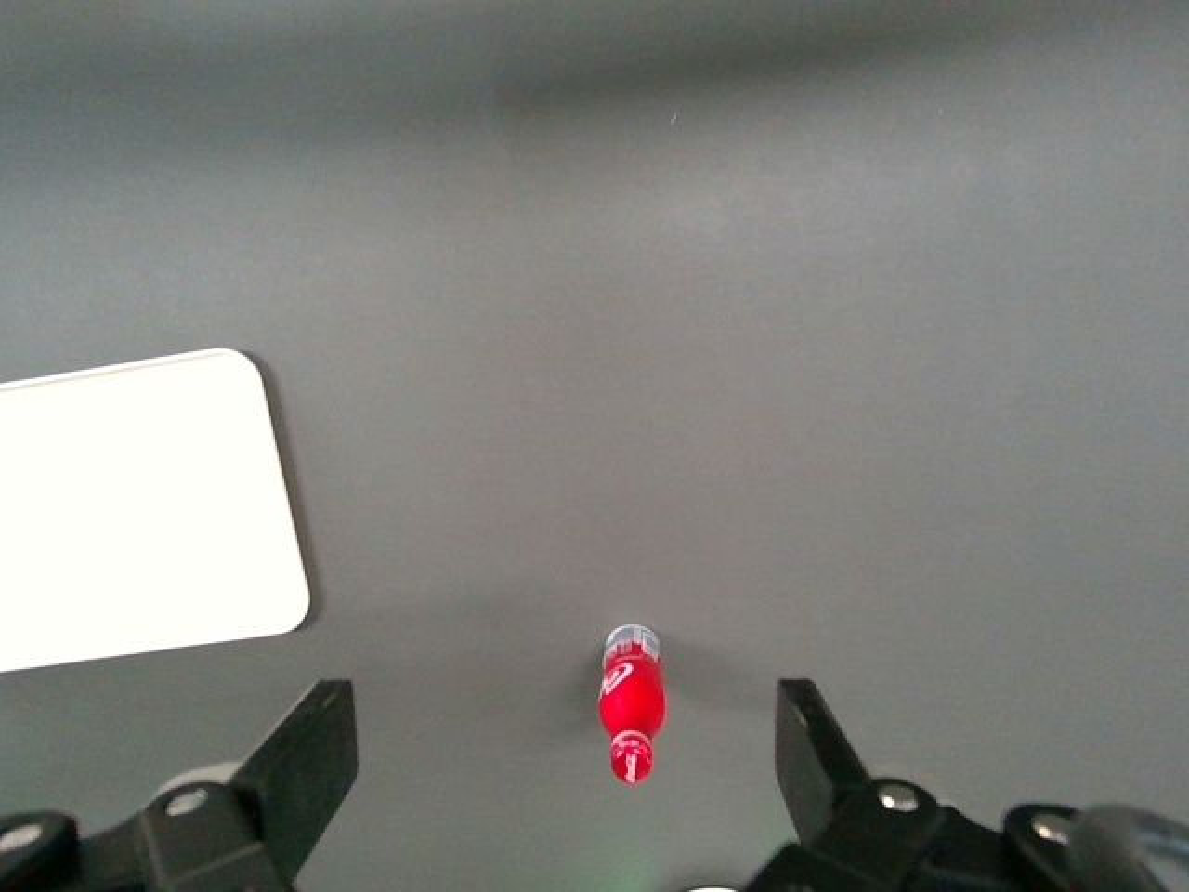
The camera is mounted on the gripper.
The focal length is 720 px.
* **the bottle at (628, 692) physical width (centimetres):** 5.3
